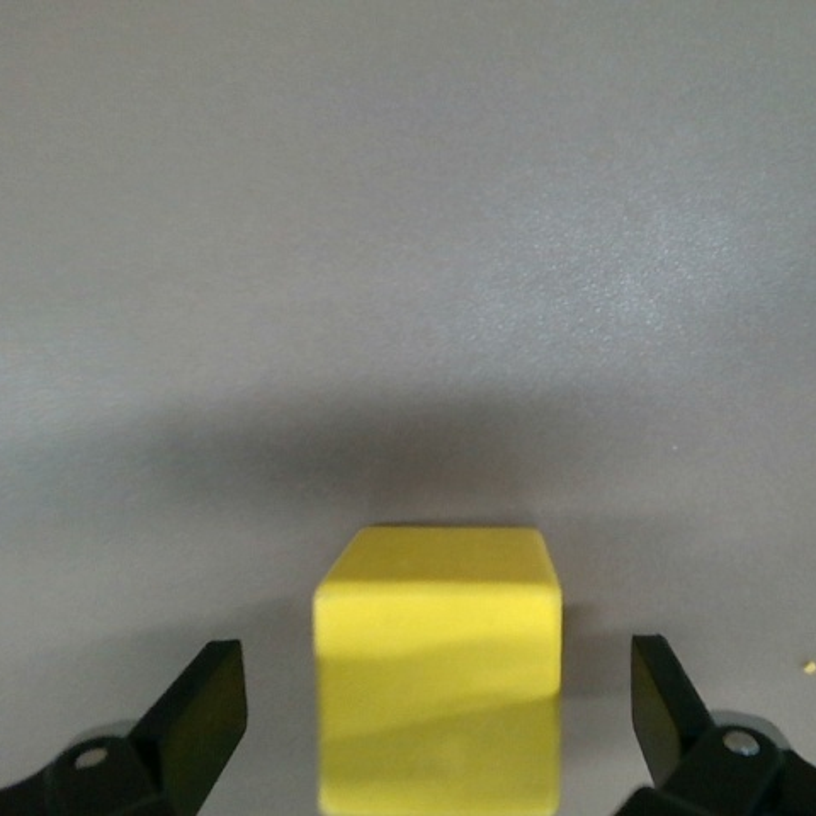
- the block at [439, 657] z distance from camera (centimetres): 13.4
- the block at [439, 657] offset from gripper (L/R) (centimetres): right by 0.2
